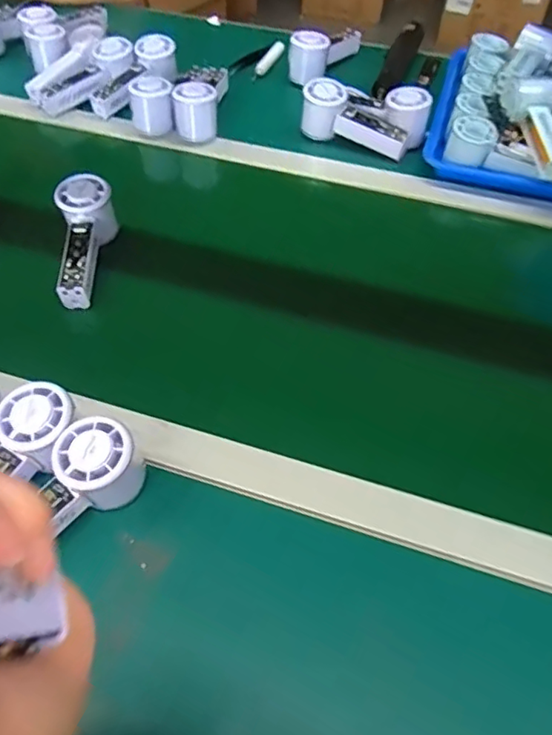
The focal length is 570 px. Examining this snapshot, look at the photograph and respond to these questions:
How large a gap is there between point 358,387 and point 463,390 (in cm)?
17.2

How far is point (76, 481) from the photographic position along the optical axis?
1.327ft

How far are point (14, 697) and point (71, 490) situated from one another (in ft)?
0.949

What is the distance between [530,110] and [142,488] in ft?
2.078

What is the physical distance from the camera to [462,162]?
0.719m

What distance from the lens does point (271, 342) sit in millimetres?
980

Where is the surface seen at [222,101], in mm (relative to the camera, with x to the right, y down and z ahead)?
(-79, -399, 851)

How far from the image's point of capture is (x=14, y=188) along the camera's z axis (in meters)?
0.818

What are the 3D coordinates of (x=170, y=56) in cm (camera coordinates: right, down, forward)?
(-15.3, -45.1, 82.5)

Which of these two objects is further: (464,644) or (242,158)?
(242,158)

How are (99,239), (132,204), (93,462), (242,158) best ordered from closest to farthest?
1. (93,462)
2. (99,239)
3. (242,158)
4. (132,204)

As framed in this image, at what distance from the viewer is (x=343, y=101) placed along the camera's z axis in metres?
0.754

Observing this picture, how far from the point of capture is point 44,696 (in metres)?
0.155

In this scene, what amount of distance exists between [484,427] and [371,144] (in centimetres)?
46.0

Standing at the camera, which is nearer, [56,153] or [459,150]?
[459,150]

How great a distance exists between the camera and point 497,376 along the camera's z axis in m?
0.922

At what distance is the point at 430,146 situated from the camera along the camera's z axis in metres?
0.744

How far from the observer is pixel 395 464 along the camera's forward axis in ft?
3.119

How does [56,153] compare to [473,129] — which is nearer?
[473,129]

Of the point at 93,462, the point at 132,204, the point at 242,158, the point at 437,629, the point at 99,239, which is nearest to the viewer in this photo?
the point at 93,462

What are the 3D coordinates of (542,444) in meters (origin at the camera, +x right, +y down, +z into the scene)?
(0.393, 0.114, 0.840)

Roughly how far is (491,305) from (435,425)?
0.216 m

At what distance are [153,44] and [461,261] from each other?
56.5cm
